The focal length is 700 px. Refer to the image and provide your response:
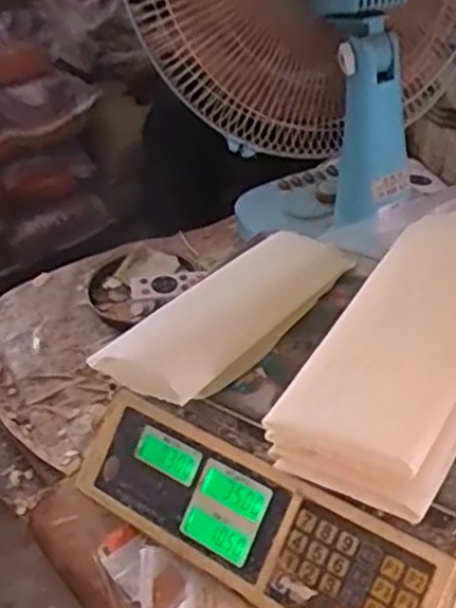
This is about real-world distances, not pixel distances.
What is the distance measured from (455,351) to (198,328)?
204 millimetres

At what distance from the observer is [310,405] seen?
0.437m

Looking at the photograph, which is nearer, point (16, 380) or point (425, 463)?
point (425, 463)

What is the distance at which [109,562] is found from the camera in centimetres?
57.3

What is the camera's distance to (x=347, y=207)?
799mm

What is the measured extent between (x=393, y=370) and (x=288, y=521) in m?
0.139

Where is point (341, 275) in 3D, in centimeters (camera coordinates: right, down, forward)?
(10.5, -2.6, 64.4)

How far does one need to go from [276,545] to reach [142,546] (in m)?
0.127

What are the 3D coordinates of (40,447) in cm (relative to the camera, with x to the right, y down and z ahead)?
(-18.8, 14.5, 70.4)

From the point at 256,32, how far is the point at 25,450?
50.6 centimetres

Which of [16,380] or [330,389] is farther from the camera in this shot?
[16,380]

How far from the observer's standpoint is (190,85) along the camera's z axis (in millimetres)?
803

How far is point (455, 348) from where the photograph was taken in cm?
45.6

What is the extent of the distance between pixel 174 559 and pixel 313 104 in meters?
0.520

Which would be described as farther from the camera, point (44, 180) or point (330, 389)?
point (44, 180)

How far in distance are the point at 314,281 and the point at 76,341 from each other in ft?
1.047

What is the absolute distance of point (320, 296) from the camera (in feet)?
2.060

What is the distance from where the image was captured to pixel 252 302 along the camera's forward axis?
1.937 ft

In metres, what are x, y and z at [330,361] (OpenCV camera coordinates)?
(0.070, 0.039, 0.466)

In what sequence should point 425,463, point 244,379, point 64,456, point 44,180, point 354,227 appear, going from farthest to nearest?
1. point 44,180
2. point 354,227
3. point 64,456
4. point 244,379
5. point 425,463

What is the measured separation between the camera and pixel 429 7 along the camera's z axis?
803 millimetres

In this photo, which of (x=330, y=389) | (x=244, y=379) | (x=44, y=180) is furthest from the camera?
(x=44, y=180)

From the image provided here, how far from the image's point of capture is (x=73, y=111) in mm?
1589
